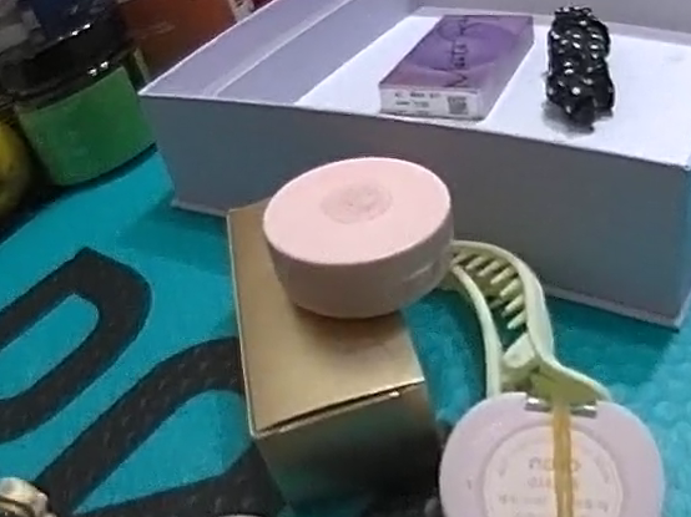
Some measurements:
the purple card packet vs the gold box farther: the purple card packet
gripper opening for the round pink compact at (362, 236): 4.6 centimetres
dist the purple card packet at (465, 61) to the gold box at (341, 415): 22.3 centimetres
